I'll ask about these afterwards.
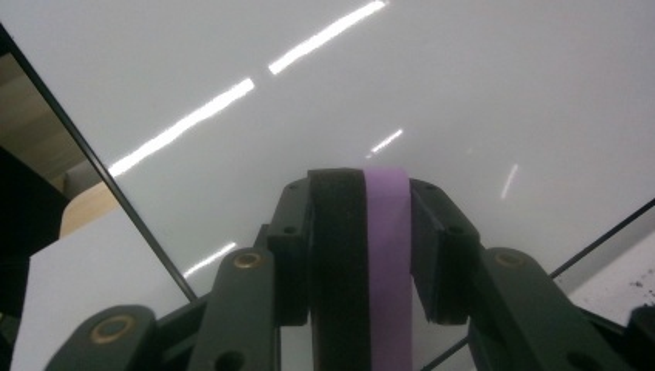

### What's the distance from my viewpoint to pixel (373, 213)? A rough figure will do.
9 cm.

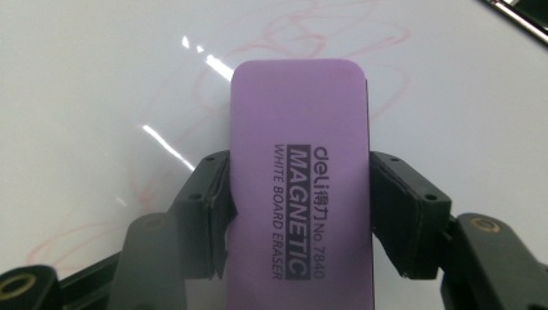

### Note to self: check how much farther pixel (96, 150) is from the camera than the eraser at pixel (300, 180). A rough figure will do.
4 cm.

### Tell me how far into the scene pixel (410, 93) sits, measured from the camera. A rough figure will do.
13 cm.

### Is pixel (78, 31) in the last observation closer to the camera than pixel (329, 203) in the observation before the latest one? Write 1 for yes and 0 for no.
0

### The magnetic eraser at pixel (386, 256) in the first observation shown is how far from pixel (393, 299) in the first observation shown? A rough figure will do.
1 cm.

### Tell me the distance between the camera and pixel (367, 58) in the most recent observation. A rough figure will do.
13 cm.

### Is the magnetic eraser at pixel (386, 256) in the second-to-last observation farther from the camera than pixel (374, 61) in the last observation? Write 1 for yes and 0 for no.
0

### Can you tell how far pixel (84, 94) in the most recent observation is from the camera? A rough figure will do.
13 cm.

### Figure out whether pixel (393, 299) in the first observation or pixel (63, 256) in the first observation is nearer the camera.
Pixel (393, 299) in the first observation.

